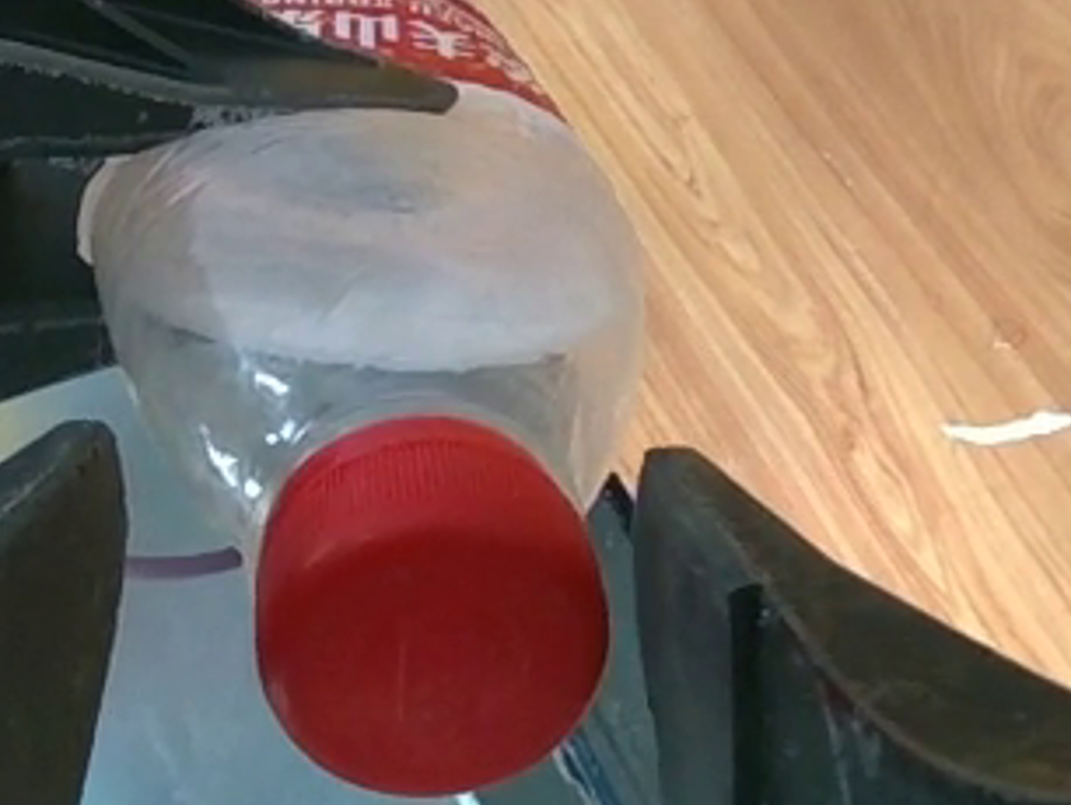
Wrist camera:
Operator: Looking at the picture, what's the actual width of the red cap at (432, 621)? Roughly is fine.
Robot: I'd estimate 0.03m.
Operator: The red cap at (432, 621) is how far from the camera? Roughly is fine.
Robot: Its depth is about 0.13m.
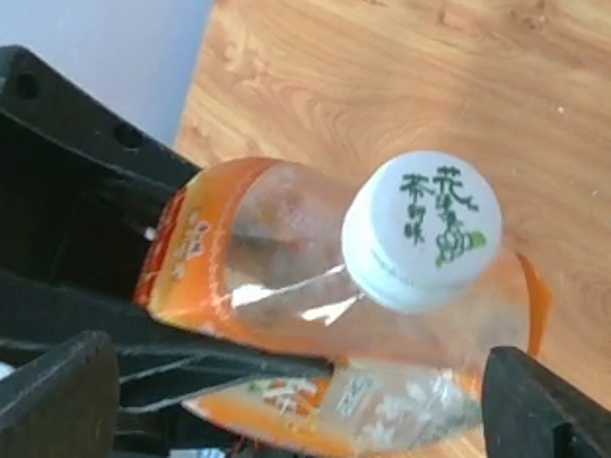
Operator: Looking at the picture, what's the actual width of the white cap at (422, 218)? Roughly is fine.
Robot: I'd estimate 0.03m.
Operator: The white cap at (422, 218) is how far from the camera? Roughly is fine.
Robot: Its depth is about 0.16m.
